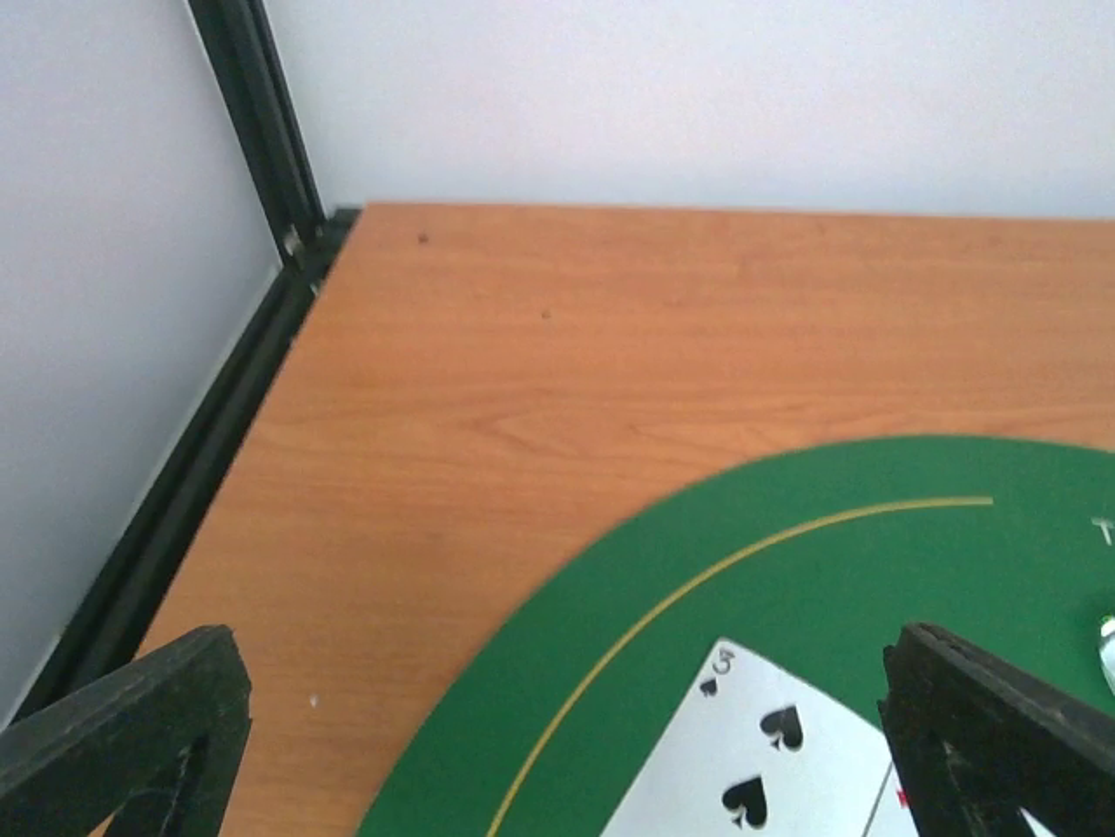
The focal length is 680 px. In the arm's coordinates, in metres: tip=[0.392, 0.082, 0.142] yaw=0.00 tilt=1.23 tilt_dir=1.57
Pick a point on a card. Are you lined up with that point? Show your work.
Card: at (756, 750)
Spot straight below the gripper: below the image
Error right in the image: about 0.060 m
Error up in the image: about 0.034 m
Image right, in the arm's axes = (cos(yaw), sin(yaw)) = (cos(0.00), sin(0.00)) = (1.000, 0.000)
Image up, in the arm's axes = (-sin(yaw), cos(yaw)) = (0.000, 1.000)
Move = error right * image right + error up * image up = 0.060 * (1.000, 0.000) + 0.034 * (0.000, 1.000) = (0.060, 0.034) m
Goal = tip + move = (0.392, 0.082) + (0.060, 0.034) = (0.452, 0.116) m
Length of the move = sqrt(0.060^2 + 0.034^2) = 0.069 m
Lined up (within 0.02 m)? 0.069 >= 0.02, so no
